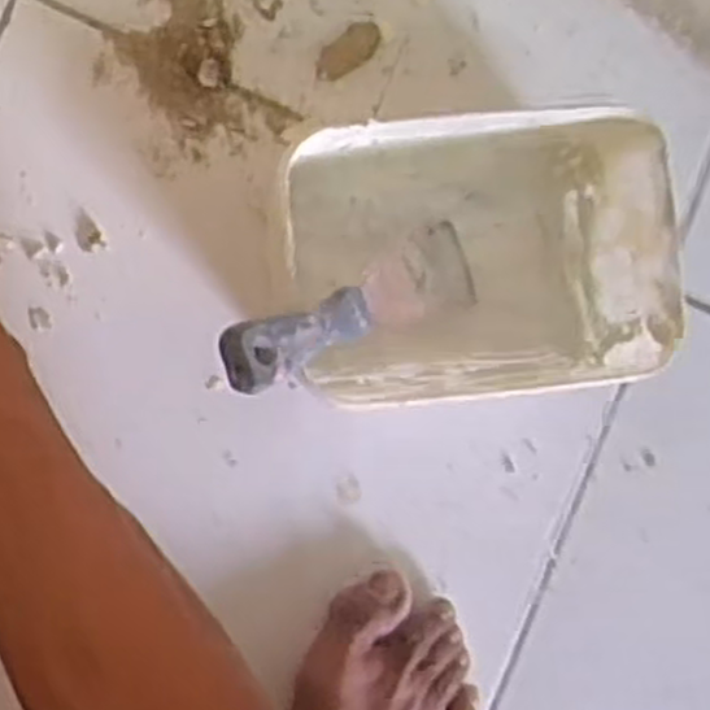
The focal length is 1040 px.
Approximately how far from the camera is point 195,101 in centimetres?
56.5

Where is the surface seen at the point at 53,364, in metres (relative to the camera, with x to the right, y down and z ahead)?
(-0.162, 0.005, 0.545)

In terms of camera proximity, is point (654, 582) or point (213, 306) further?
point (654, 582)

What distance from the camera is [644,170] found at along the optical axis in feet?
1.80

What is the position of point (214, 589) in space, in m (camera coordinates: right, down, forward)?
(-0.077, 0.127, 0.564)

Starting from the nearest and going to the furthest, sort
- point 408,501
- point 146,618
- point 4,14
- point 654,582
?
point 146,618, point 4,14, point 408,501, point 654,582

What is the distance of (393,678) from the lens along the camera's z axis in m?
0.56

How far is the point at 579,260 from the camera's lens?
0.61 m

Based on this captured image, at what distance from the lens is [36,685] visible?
35.6 centimetres

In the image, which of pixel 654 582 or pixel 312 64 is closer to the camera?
pixel 312 64

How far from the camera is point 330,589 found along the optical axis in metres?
0.58

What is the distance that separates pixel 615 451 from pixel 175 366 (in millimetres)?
258

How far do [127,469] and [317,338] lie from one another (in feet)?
0.48

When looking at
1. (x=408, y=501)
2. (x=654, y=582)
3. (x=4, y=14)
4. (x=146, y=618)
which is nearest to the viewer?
(x=146, y=618)

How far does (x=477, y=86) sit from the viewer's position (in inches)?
23.91

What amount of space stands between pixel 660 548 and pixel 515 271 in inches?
13.35

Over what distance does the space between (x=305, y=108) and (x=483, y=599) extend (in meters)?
0.29

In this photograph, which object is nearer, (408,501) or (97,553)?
(97,553)

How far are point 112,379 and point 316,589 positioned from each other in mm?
161

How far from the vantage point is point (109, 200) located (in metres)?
0.55

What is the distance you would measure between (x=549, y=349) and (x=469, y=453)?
0.07 meters

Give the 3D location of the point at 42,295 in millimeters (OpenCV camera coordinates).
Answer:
(-169, -32, 543)

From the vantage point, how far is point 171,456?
0.56 m
